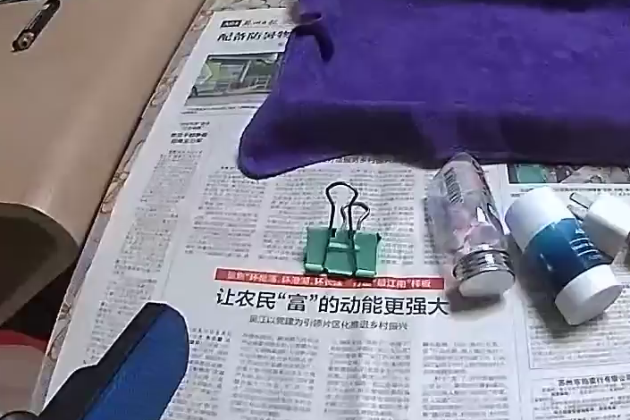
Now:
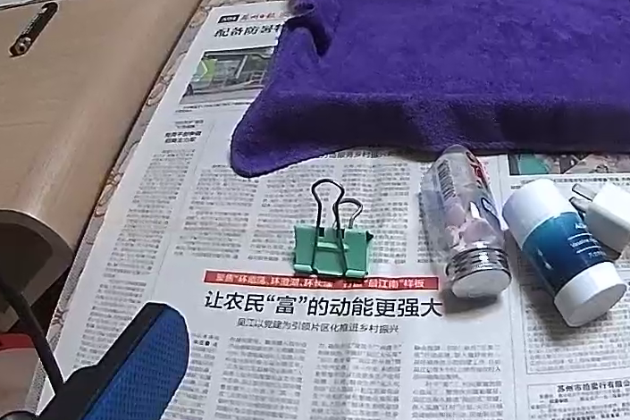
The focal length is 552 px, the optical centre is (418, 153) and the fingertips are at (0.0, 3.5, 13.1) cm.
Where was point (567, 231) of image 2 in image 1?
[567, 236]
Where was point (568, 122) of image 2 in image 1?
[567, 135]
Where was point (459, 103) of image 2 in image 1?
[464, 113]
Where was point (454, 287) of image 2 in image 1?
[461, 287]
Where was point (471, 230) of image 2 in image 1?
[476, 233]
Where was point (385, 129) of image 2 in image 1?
[391, 136]
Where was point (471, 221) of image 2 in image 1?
[476, 225]
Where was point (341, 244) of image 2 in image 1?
[352, 245]
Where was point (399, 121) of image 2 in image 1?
[406, 129]
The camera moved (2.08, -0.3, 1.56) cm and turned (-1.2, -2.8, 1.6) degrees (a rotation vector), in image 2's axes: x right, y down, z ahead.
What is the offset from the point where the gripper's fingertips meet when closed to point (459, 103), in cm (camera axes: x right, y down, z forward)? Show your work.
Match in image 1: (464, 113)
Lens distortion: small
With the camera's turn undone = (464, 113) rotated by (1.2, 2.8, -1.6) degrees = (490, 99)
Disparity in x = 490 - 459 = 31 px
Pixels from centre = 490 - 418 = 72 px
Depth = (focal length × move right - pixels from centre × move ahead) / disparity = (552 × 2.08 - 72 × 1.56) / 31 = (1148.16 - 112.32) / 31 = 1035.84 / 31 = 33.4 cm
Right of the camera = (x - centre x) × depth / focal length = (459 - 418) × 33.4 / 552 = 2.5 cm
Down from the camera = (y - centre y) × depth / focal length = (103 - 153) × 33.4 / 552 = -3.0 cm
Offset = (right, down, depth) - fingertips = (2.5, -3.0, 33.4) - (0.0, 3.5, 13.1) = (2.5, -6.5, 20.3) cm
Between the fingers? no
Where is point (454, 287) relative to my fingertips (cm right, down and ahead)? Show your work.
Match in image 1: (461, 287)
Lens distortion: small
With the camera's turn undone = (461, 287) rotated by (1.2, 2.8, -1.6) degrees = (492, 274)
Disparity in x = 492 - 454 = 38 px
Pixels from centre = 492 - 418 = 74 px
Depth = (focal length × move right - pixels from centre × move ahead) / disparity = (552 × 2.08 - 74 × 1.56) / 38 = (1148.16 - 115.44) / 38 = 1032.72 / 38 = 27.2 cm
Right of the camera = (x - centre x) × depth / focal length = (454 - 418) × 27.2 / 552 = 1.8 cm
Down from the camera = (y - centre y) × depth / focal length = (287 - 153) × 27.2 / 552 = 6.6 cm
Offset = (right, down, depth) - fingertips = (1.8, 6.6, 27.2) - (0.0, 3.5, 13.1) = (1.8, 3.1, 14.1) cm
Between the fingers? no
